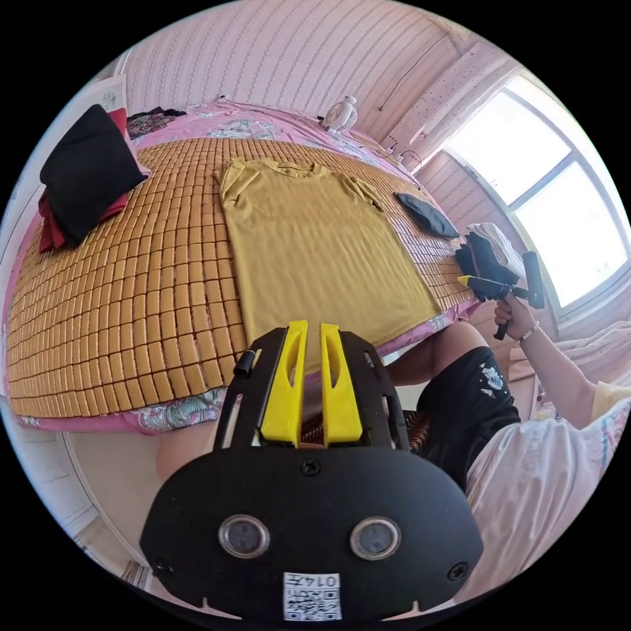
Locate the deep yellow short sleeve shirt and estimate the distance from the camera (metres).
[316, 242], 0.371 m
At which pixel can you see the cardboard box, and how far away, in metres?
I can't spot any cardboard box.
